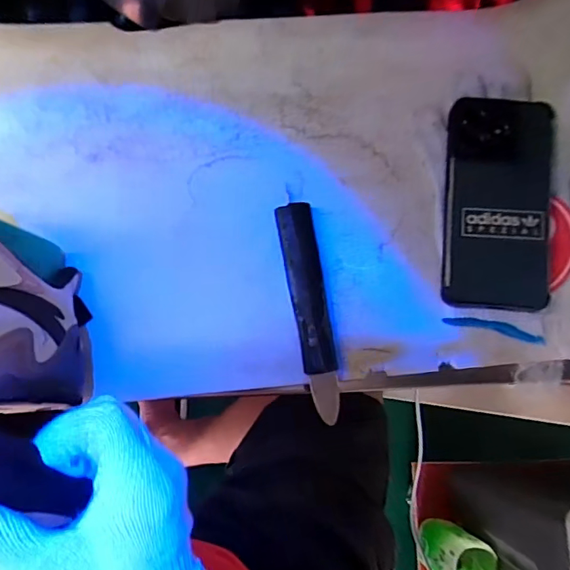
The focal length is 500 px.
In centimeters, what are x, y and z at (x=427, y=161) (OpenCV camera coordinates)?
(11.3, -9.8, 41.8)

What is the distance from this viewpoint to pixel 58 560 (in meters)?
0.220

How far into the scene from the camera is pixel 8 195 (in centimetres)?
37.1

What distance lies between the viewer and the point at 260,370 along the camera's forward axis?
0.377 m

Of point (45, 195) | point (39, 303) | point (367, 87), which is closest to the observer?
point (39, 303)

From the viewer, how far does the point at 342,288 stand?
39.7cm

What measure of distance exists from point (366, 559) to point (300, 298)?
0.998 ft

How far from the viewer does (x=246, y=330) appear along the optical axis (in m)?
0.382

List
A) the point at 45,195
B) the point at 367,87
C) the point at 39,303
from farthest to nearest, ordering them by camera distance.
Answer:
the point at 367,87 → the point at 45,195 → the point at 39,303

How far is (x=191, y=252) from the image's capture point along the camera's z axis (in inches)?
15.26

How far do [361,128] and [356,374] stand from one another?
0.197m

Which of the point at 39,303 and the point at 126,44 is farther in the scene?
the point at 126,44

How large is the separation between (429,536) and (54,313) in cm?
86.9

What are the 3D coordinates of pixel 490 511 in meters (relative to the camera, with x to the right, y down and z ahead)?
(0.351, 0.388, 0.852)

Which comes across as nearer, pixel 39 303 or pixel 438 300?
pixel 39 303

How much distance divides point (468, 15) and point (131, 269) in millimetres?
342

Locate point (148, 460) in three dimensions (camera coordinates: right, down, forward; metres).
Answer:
(-0.071, 0.091, 0.246)

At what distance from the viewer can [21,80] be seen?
38.4 centimetres

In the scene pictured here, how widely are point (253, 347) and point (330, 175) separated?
151mm

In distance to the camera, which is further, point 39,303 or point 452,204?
point 452,204

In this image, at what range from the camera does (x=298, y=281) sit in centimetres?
38.0

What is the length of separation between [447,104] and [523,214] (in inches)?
4.22

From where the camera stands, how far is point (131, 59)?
398mm
